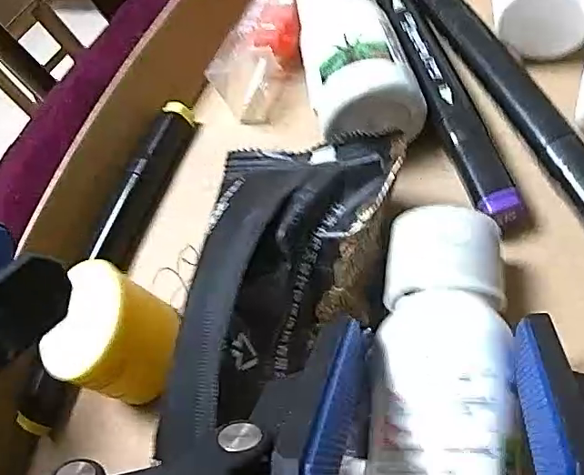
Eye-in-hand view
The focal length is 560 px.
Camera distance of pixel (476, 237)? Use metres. approximately 0.121 metres
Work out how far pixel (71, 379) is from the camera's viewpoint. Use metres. approximately 0.158 metres
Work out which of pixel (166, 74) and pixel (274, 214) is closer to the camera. pixel (274, 214)
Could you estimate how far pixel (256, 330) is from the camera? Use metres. approximately 0.146 metres
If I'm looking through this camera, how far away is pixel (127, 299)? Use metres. approximately 0.163 metres
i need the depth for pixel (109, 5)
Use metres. approximately 0.638 metres
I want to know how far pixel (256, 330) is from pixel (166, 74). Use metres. approximately 0.136 metres
